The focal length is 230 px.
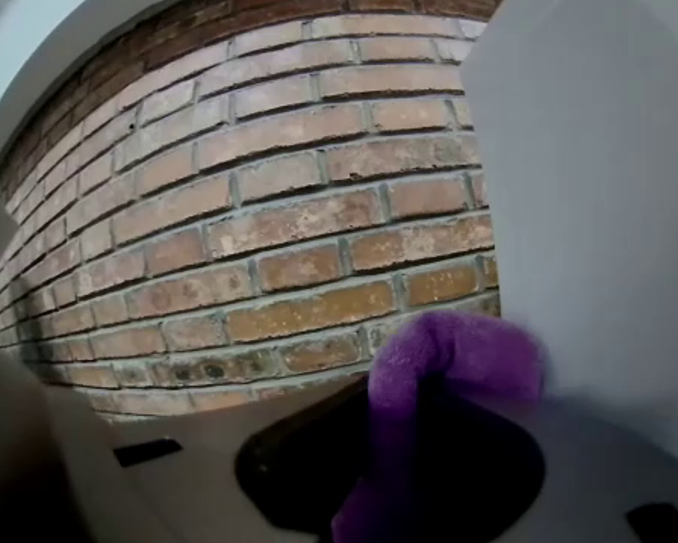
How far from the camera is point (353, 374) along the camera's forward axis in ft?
1.020

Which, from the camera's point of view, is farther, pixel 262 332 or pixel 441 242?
pixel 262 332

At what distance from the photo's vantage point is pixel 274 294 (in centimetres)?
30.5

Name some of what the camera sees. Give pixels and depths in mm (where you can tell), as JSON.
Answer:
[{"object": "microwave", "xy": [674, 218]}, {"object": "cloth", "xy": [394, 406], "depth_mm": 86}]

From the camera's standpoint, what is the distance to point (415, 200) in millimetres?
276

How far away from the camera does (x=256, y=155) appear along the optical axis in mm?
285

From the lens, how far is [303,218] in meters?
0.291

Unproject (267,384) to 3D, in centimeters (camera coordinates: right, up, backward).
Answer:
(-11.1, -16.5, -32.3)

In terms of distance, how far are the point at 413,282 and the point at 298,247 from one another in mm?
156

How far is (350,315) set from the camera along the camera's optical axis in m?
0.300

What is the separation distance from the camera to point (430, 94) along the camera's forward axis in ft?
0.836

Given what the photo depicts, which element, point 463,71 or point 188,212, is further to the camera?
point 188,212

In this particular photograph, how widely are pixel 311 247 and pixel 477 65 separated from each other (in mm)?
252

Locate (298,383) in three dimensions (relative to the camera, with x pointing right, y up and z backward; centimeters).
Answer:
(-6.2, -16.0, -31.9)

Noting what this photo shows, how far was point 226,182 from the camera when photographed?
293 millimetres

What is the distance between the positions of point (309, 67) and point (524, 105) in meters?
0.329

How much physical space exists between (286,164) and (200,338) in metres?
0.273
